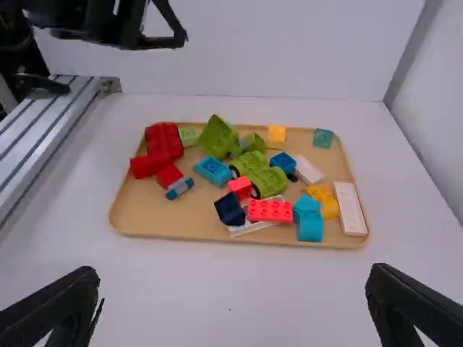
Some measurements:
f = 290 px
Q: Determine the axial distance between the fingertips and the wooden tray at (170, 228). No need to be exact.
A: Around 10 in to go.
Q: Give me the side offset to the wooden tray at (170, 228), measured from the fingertips. No need to be exact.
A: Around 4 in to the left.
